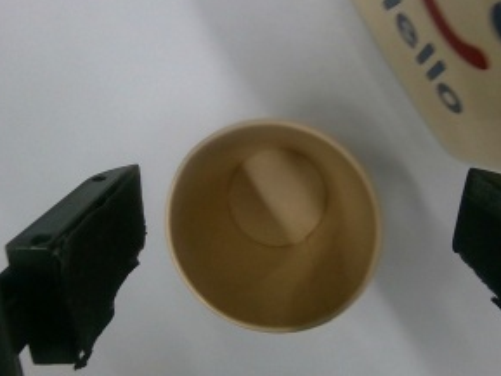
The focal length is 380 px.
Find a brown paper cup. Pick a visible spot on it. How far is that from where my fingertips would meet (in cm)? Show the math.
Where the fingertips would meet: at (290, 189), depth ≈ 11.2 cm
Brown paper cup: at (276, 226), depth ≈ 20.8 cm
Ahead = object depth − fingertip depth = 20.8 − 11.2 = 9.6 cm
Right of the fingertips ≈ 0.0 cm
Down from the fingertips ≈ 2.6 cm
Total distance = √(ahead² + right² + down²) = √(9.6² + 0.0² + 2.6²) = 9.9 cm
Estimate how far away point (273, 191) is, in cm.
20.7
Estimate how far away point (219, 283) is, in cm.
14.7
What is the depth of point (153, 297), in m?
0.218
